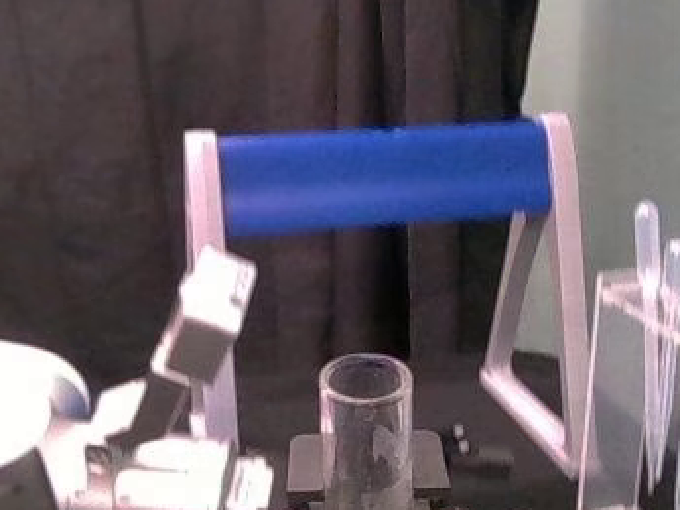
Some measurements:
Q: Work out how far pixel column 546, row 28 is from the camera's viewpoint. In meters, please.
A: 1.34
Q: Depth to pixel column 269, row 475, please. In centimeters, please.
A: 40
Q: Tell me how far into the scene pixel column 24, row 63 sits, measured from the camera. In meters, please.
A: 1.15
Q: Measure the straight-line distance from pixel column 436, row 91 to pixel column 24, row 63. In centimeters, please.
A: 65
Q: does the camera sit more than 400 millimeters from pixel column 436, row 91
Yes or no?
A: yes
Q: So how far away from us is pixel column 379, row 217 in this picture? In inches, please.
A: 23
